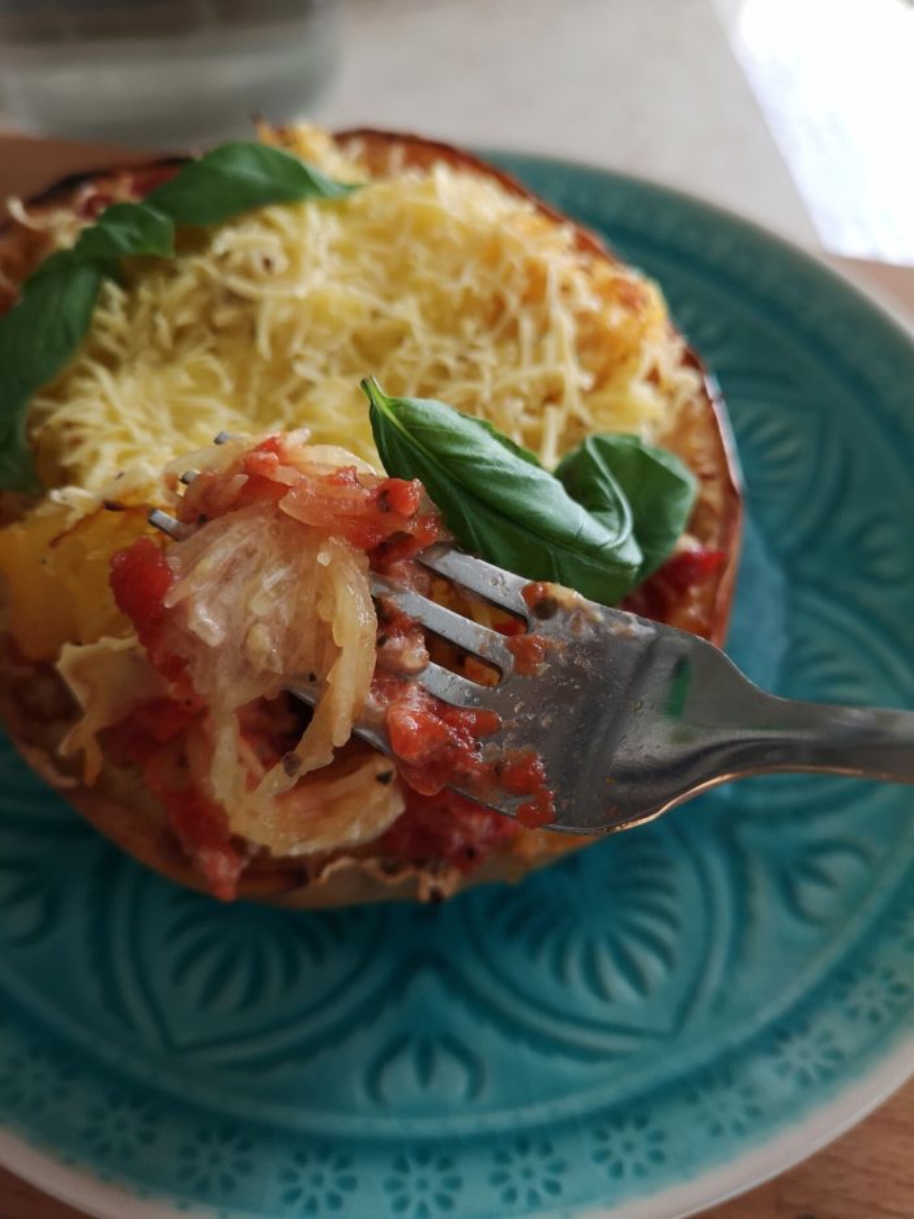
The true length of the basil leaf at (500, 497), not its pixel size, is 46 mm.
Along the camera's viewing axis, the basil leaf at (500, 497) is 230 mm out.
